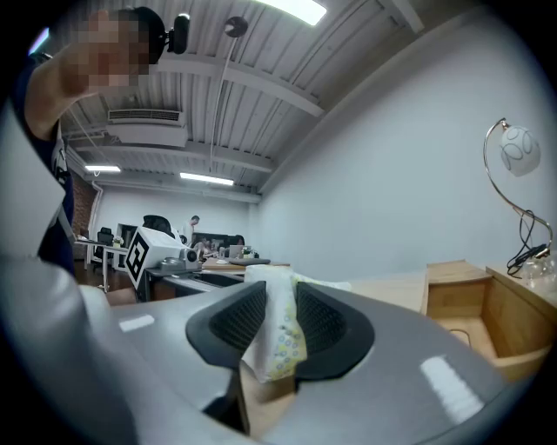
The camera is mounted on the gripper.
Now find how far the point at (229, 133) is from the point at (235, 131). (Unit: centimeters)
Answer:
My estimate is 13.3 centimeters.
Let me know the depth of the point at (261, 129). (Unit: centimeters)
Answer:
The camera is 211.5 centimeters from the point at (261, 129).
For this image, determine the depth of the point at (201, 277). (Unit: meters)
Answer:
Roughly 0.172 meters.
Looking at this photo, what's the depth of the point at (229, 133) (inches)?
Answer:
That's 84.8 inches.
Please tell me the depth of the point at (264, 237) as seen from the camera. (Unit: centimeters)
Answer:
About 344.6 centimeters from the camera.
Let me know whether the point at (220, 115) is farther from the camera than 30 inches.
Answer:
yes
